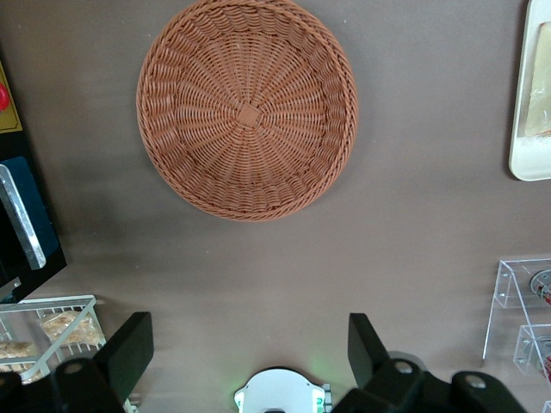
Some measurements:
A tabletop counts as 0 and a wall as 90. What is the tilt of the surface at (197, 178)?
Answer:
56°
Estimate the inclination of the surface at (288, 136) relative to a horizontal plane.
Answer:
1°
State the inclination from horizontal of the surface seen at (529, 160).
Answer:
2°
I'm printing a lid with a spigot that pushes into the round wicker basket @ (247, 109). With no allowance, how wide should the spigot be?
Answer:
273 mm
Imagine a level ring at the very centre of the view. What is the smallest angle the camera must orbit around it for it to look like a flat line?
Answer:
68°
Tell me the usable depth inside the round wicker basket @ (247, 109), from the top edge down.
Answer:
46 mm
